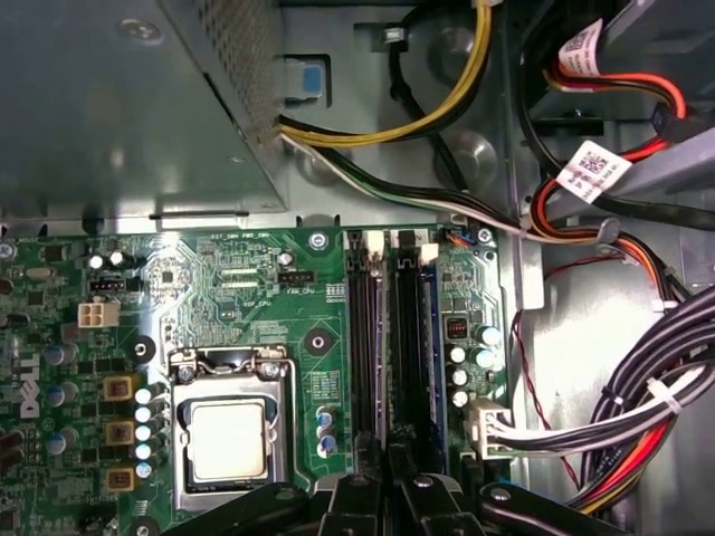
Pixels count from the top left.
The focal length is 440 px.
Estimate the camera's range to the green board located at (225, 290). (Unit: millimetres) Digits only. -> 190
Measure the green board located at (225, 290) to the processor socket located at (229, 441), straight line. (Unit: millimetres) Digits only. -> 62
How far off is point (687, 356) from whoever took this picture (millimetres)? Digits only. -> 143
